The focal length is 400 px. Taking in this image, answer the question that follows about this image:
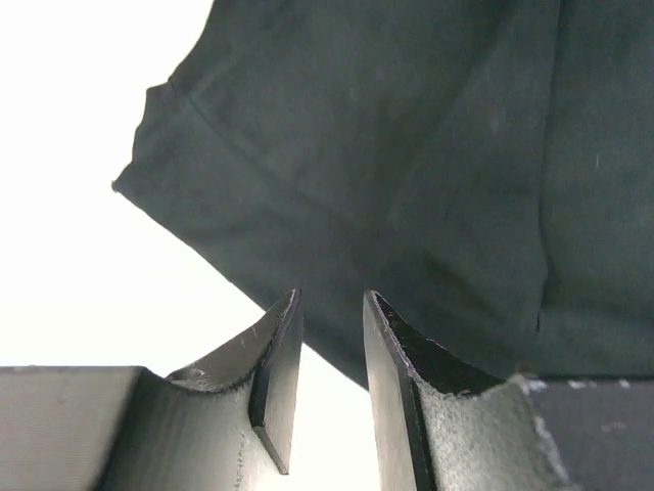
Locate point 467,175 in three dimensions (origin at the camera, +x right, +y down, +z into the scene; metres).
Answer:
(0.055, -0.032, 0.167)

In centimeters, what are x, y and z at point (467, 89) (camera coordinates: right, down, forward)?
(5.9, -7.2, 17.7)

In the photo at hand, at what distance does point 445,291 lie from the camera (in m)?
0.17

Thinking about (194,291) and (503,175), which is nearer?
(503,175)

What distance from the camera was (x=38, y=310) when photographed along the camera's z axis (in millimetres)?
354

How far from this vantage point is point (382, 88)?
195 mm

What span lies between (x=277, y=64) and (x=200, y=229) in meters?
0.11

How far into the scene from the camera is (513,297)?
0.16 metres

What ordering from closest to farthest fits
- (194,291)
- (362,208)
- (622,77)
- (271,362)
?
(271,362) → (622,77) → (362,208) → (194,291)

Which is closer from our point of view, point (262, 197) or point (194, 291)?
point (262, 197)

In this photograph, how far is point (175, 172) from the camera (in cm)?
26.4

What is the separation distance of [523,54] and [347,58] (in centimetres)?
8.3

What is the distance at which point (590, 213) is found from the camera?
159 millimetres

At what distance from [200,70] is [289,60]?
0.221 ft

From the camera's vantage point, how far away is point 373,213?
0.20 meters

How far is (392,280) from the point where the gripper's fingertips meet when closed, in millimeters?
46

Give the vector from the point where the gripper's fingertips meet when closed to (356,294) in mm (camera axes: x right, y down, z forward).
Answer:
(12, 4, 58)

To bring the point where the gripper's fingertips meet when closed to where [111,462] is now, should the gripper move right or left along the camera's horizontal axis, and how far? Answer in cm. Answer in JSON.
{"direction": "left", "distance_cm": 1.6}

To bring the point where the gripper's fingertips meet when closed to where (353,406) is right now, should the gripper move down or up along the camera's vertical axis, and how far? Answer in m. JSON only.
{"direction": "down", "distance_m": 0.064}

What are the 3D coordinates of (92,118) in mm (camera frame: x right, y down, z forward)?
(-185, -102, 303)

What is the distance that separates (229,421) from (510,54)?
180 mm

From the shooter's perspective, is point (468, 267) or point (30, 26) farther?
point (30, 26)

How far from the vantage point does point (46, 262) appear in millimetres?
344

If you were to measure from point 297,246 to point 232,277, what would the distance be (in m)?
0.05

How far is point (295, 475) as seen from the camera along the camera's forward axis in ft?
0.76

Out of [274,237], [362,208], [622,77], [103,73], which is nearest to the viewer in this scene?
[622,77]

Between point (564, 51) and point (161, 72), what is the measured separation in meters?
0.24
